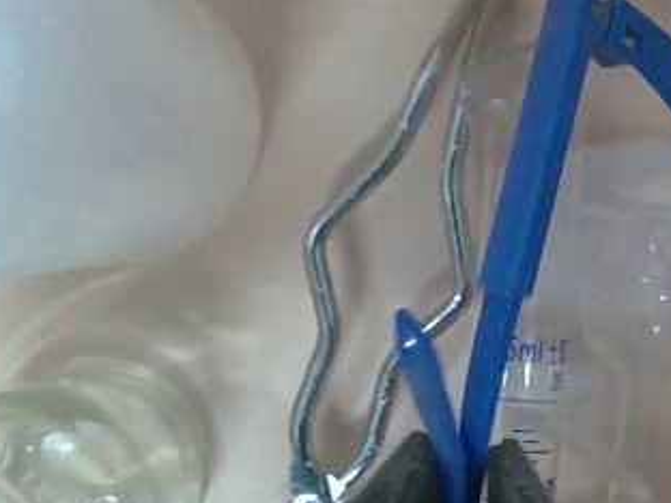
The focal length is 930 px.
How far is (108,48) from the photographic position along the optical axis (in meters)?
0.12

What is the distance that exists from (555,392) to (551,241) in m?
0.03

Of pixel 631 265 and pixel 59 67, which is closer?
pixel 59 67

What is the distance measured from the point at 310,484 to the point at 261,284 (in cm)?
4.4

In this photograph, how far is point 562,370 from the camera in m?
0.20

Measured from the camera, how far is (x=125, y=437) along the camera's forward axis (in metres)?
0.18

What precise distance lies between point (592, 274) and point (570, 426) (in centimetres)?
3.4

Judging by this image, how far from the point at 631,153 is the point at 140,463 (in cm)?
11.8

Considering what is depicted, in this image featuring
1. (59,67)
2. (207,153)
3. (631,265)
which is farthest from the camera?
(631,265)

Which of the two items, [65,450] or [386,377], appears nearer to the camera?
[65,450]

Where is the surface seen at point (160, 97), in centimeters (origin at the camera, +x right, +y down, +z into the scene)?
(-2.4, -2.2, 14.3)

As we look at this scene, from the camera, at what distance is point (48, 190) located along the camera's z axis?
128mm

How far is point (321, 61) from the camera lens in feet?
0.66

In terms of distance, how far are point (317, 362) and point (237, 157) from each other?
0.05m

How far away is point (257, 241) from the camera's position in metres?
0.20

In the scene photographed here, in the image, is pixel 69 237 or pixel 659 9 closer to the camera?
pixel 69 237

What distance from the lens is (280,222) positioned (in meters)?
0.20

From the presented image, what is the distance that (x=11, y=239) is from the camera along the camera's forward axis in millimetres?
132

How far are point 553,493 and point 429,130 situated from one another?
8.4 cm

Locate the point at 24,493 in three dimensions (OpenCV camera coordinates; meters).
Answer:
(-0.048, 0.038, 0.151)

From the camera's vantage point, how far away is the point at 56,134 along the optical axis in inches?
4.72

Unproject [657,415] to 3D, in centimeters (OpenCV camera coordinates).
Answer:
(7.1, 3.6, 19.6)

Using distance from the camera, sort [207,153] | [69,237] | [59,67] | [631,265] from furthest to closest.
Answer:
[631,265]
[207,153]
[69,237]
[59,67]
